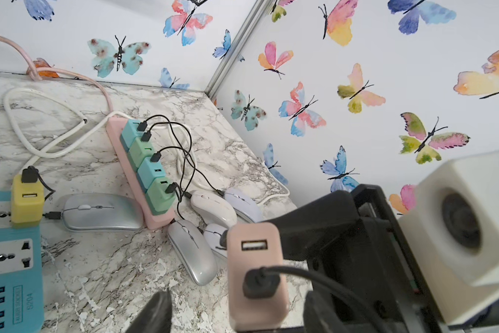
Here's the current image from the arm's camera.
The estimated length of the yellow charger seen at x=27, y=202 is 0.066 m.
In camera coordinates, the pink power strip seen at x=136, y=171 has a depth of 0.433 m.
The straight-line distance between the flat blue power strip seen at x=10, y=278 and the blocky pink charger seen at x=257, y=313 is 0.285 m.
